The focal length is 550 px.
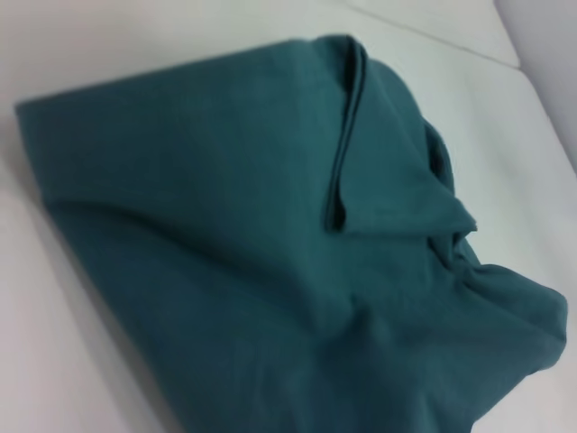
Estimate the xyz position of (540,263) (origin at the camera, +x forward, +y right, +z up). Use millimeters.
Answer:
(517, 240, -41)

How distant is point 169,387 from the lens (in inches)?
8.31

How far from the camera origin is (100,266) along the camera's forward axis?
8.30 inches

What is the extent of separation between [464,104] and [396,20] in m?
0.11

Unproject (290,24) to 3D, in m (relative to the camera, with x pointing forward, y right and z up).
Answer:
(0.389, 0.006, 0.138)

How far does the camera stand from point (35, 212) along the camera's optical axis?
0.21 metres

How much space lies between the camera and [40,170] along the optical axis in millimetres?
212

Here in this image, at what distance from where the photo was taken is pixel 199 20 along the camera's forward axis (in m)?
0.32

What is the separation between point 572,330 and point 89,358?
452 mm

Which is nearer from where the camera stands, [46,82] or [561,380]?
[46,82]

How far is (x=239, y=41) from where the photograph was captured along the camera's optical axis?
0.34m

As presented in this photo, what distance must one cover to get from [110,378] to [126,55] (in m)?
0.16

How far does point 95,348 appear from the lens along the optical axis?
0.660ft

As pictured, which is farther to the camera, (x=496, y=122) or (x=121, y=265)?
(x=496, y=122)

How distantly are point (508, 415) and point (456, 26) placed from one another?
1.423 ft

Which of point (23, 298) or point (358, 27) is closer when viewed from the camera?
point (23, 298)

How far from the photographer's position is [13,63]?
23.0cm
